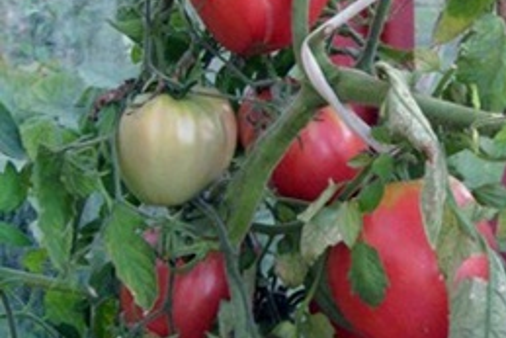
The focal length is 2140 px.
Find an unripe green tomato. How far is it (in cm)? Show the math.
Location: (174, 145)
Opposite edges: (124, 180), (231, 106)
Apparent span = sqrt((231 - 124)**2 + (180 - 106)**2) = 130 px
True span ~ 6.6 cm
Distance = focal length * true span / apparent span = 2140 * 6.6 / 130 = 108.6 cm
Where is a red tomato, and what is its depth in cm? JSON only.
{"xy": [405, 278], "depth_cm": 109.5}
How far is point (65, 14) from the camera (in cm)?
168.2
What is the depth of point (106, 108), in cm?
111.0
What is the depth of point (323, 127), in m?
1.147
